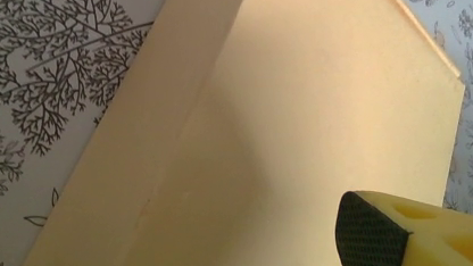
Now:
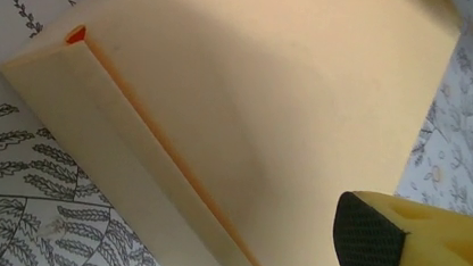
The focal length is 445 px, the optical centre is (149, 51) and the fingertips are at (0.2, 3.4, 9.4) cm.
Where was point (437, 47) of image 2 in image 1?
[446, 105]
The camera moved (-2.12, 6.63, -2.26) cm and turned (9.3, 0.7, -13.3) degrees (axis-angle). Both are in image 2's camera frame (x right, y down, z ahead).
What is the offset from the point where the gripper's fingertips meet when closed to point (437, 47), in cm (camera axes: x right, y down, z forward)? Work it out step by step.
In image 1: (446, 105)
Lens distortion: small
Without the rotation = (446, 105) rotated by (-9.3, -0.7, 13.3) degrees = (422, 249)
Disparity in y = 249 - 47 = 202 px
Pixels from centre = 249 - 51 = 198 px
Depth = (focal length * move down - pixels from centre * move ahead) / disparity = (445 * 6.63 - 198 * (-2.26)) / 202 = (2950.35 - (-447.48)) / 202 = 3397.83 / 202 = 16.8 cm
Right of the camera = (x - centre x) * depth / focal length = (437 - 149) * 16.8 / 445 = 10.9 cm
Down from the camera = (y - centre y) * depth / focal length = (47 - 51) * 16.8 / 445 = -0.2 cm
Offset = (right, down, depth) - fingertips = (10.9, -0.2, 16.8) - (0.2, 3.4, 9.4) = (10.7, -3.6, 7.4) cm
If I closed now, would that point be between the fingertips? no
